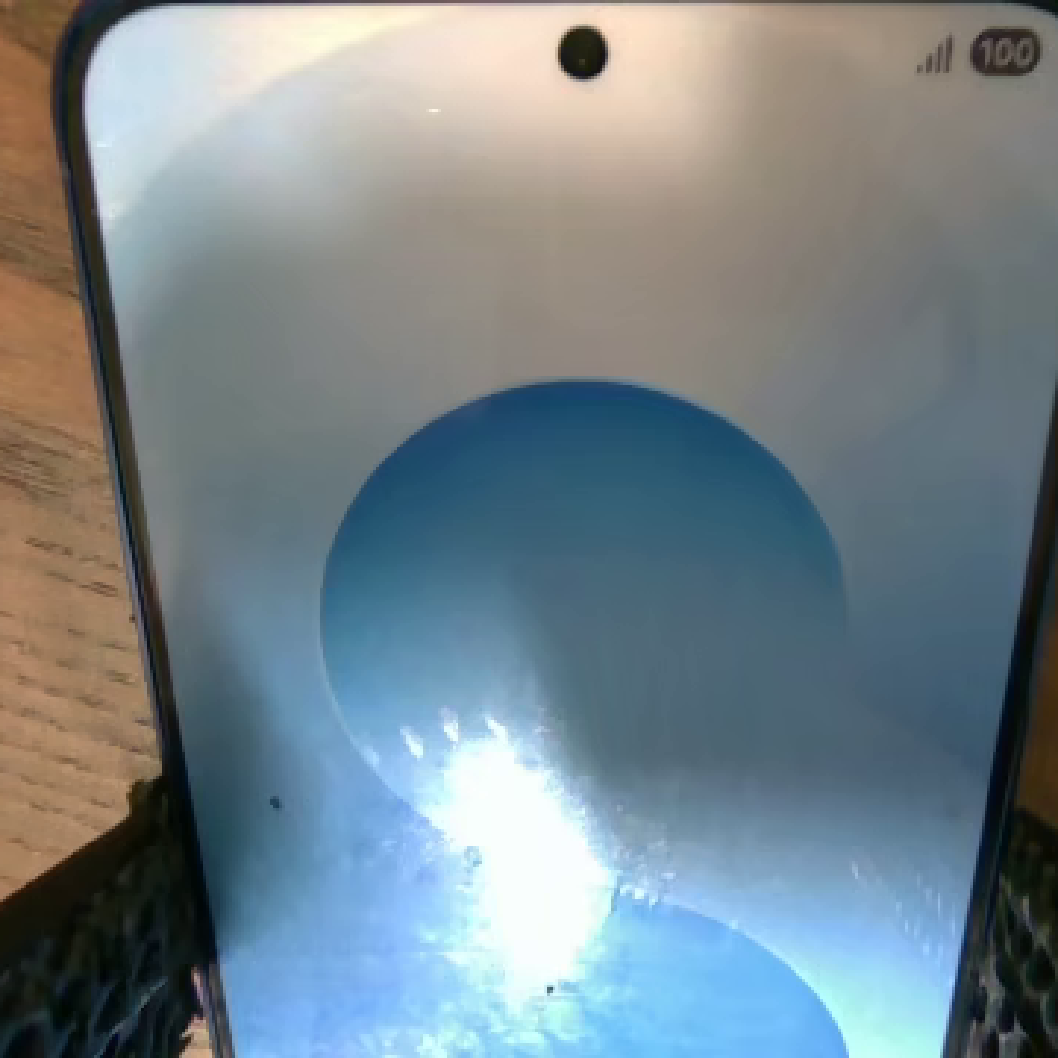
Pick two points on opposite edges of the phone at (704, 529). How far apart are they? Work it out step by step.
True span ≈ 7.3 cm
Edge pixels: (124, 529), (1056, 529)
Span in the image = 1056 − 124 = 932 px
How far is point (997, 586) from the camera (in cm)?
7.4
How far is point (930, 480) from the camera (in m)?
0.071
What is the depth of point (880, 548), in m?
0.073
